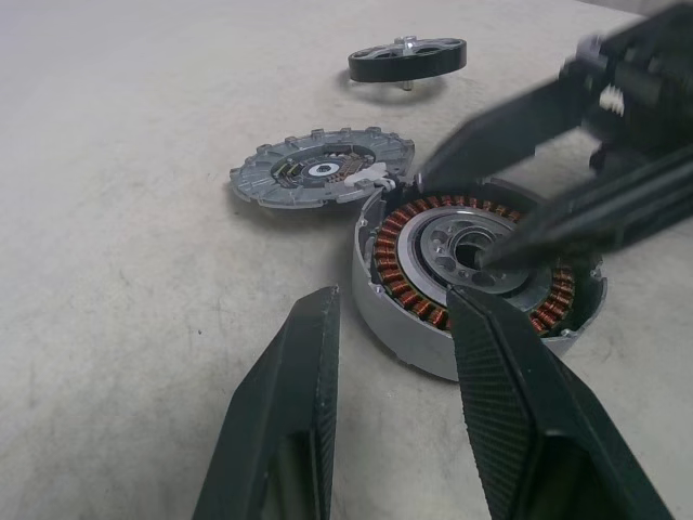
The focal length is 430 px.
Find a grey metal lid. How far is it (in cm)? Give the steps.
Position in the image: (301, 172)
Edges: (231, 180), (413, 153)
Apparent size = √((413 - 231)² + (180 - 153)²) = 184 px
Actual size ≈ 7.1 cm
Distance from the camera = focal length · actual size / apparent size = 430 · 7.1 / 184 = 16.6 cm
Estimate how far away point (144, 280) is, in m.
0.144
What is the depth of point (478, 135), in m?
0.148
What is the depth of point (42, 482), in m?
0.100
